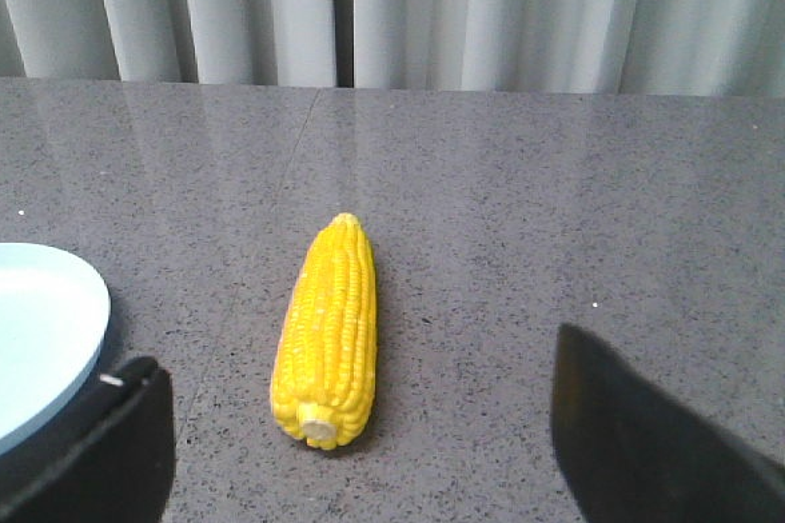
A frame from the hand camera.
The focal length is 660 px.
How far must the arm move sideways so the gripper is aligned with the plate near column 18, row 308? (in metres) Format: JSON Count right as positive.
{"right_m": -0.215}
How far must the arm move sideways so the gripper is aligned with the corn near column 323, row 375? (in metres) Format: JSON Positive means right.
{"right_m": -0.018}
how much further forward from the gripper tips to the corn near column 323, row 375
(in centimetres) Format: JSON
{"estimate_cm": 16.5}
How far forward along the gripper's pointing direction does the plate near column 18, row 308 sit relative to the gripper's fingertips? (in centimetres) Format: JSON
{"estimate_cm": 26.9}
